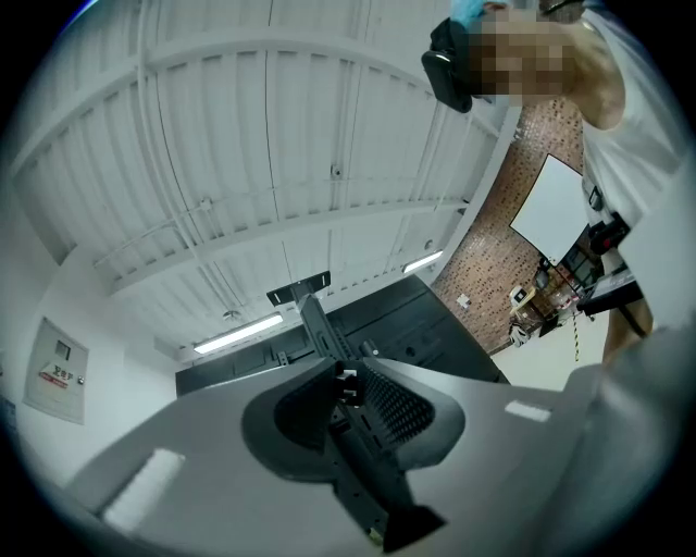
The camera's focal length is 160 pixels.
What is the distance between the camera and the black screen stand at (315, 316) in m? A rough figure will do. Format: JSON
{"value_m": 0.51}
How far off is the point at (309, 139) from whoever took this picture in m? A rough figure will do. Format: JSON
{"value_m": 1.06}
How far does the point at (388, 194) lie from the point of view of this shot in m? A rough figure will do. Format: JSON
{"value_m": 1.85}
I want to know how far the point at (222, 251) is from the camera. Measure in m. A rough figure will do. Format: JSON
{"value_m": 1.18}
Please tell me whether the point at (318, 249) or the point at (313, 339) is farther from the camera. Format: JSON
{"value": "point at (318, 249)"}
